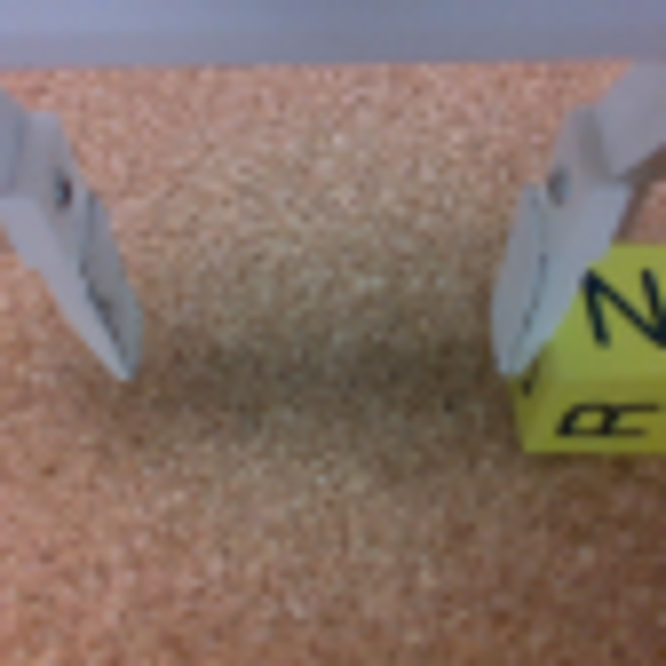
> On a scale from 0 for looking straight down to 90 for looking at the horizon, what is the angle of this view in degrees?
Approx. 34 degrees
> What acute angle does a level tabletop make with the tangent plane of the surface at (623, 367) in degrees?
Approx. 8 degrees
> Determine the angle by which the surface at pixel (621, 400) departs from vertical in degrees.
Approx. 5 degrees
